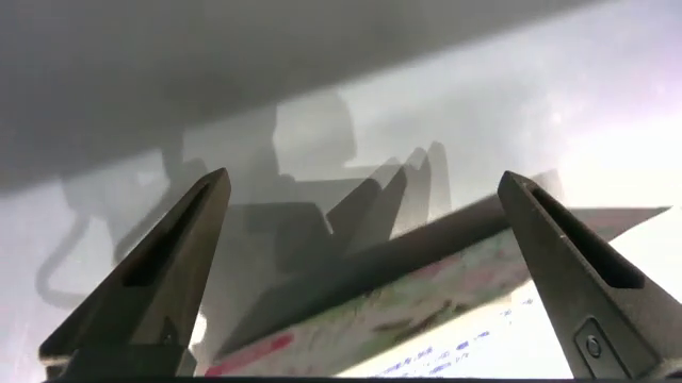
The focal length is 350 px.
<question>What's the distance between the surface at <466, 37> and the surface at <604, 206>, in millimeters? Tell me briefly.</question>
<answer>The distance separating the surface at <466, 37> and the surface at <604, 206> is roughly 113 millimeters.</answer>
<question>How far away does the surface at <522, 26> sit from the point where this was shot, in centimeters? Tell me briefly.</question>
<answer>In this image, the depth of the surface at <522, 26> is roughly 17.8 centimeters.</answer>
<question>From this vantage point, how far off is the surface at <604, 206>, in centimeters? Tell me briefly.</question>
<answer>The distance from the camera to the surface at <604, 206> is 18.0 centimeters.</answer>
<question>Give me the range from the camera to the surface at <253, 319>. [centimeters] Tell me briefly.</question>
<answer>The camera is separated from the surface at <253, 319> by 15.7 centimeters.</answer>
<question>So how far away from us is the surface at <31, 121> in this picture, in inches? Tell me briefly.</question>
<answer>From where the picture was taken, the surface at <31, 121> is about 5.6 inches away.</answer>
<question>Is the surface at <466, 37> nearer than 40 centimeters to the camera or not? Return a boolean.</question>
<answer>true</answer>
